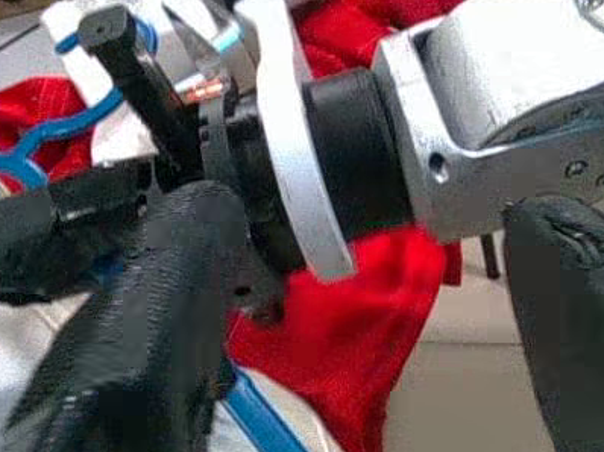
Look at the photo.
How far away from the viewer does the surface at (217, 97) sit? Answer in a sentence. Looking through the camera, the surface at (217, 97) is about 16.7cm away.
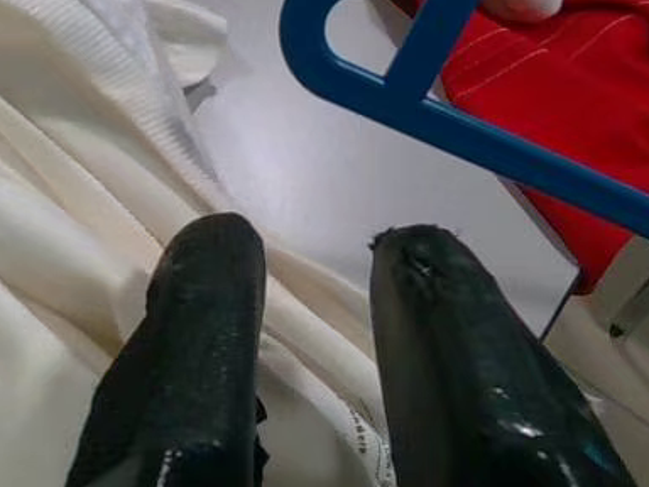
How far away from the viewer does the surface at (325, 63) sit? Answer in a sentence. Looking through the camera, the surface at (325, 63) is about 11.8cm away.
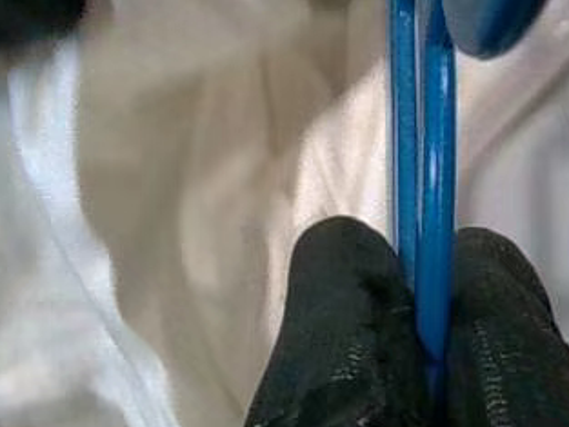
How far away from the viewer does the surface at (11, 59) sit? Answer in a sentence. Looking through the camera, the surface at (11, 59) is about 16.6cm away.
